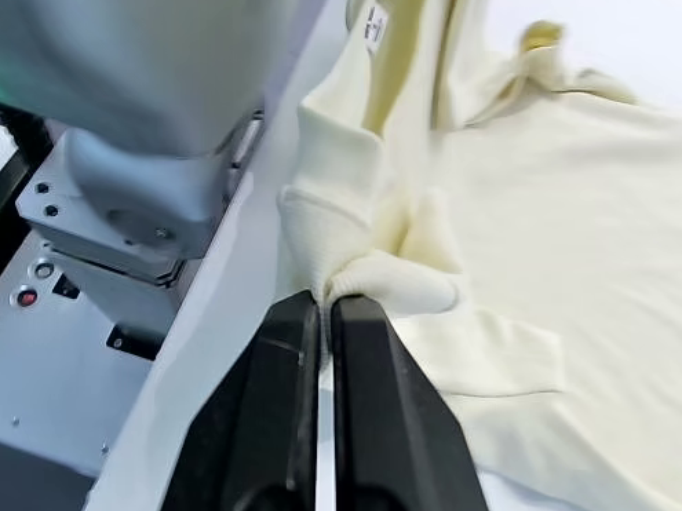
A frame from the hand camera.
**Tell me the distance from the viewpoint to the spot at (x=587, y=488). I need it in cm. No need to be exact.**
17 centimetres.

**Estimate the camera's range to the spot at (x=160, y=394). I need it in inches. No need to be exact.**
7 inches.

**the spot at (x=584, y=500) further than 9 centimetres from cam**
Yes.

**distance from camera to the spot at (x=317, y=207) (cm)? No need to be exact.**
10 centimetres.

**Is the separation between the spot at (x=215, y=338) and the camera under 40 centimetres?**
Yes.

